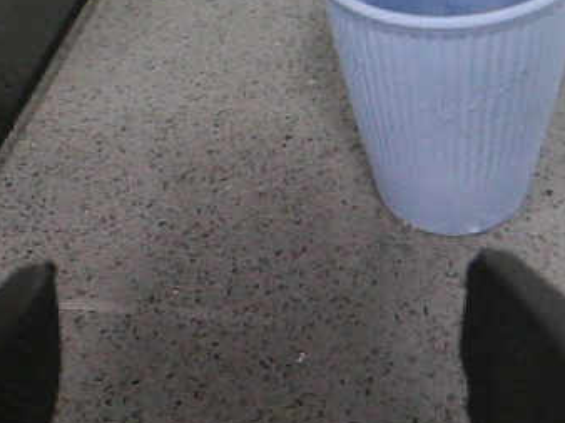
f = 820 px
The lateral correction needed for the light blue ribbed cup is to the right.
